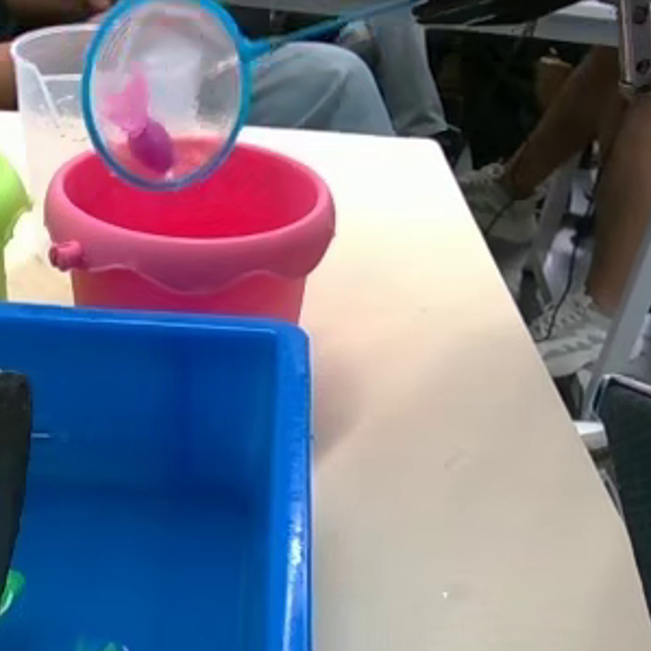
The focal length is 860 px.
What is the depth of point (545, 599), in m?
0.296
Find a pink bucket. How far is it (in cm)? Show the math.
Pixel: (234, 242)
Edge pixels: (43, 216), (330, 237)
Apparent size = sqrt((330 - 43)**2 + (237 - 216)**2) = 288 px
True size ~ 10.5 cm
Distance = focal length * true size / apparent size = 860 * 10.5 / 288 = 31.4 cm
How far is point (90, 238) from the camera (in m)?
0.302
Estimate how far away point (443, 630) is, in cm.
28.0
